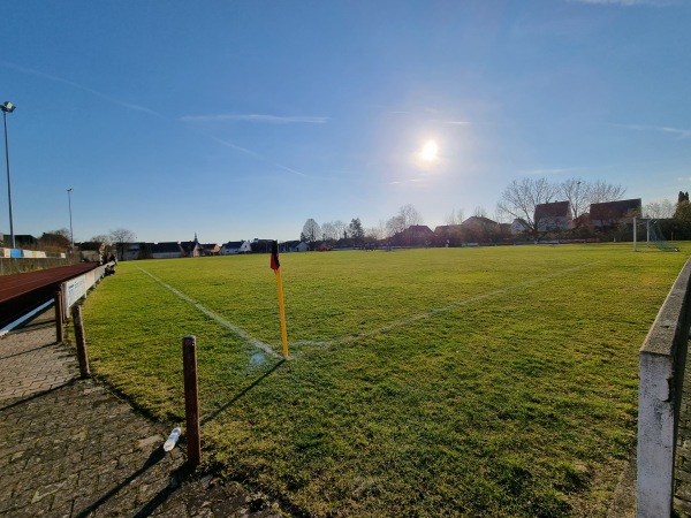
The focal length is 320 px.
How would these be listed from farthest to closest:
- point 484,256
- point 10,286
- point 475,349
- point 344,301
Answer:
point 484,256
point 10,286
point 344,301
point 475,349

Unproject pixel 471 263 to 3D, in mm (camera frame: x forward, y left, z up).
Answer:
(22625, -8868, -283)

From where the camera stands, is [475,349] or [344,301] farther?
[344,301]

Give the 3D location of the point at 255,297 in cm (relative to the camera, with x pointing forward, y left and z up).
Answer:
(1181, 332, -142)

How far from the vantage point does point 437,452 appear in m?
2.89

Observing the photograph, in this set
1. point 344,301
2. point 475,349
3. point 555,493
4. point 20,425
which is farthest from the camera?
point 344,301

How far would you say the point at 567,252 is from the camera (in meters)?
30.5

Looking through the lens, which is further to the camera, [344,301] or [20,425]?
[344,301]

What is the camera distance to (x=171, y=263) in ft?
152

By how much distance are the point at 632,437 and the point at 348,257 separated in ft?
126

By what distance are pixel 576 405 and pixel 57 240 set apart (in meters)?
92.9

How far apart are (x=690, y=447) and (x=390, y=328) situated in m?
4.58

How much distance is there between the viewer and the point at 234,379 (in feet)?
15.6

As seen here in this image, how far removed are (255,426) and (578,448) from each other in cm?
314

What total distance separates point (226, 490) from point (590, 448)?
3.18 m

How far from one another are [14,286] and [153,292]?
12154 mm

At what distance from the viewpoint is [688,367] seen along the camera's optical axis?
4816 millimetres

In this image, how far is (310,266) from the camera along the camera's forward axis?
87.8 feet

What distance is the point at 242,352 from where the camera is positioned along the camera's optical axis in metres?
5.90

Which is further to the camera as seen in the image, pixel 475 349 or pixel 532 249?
pixel 532 249

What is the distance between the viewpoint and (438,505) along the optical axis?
2.32 m

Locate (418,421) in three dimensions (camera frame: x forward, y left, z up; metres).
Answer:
(3.40, -0.77, -1.72)

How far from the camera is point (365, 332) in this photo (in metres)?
6.78
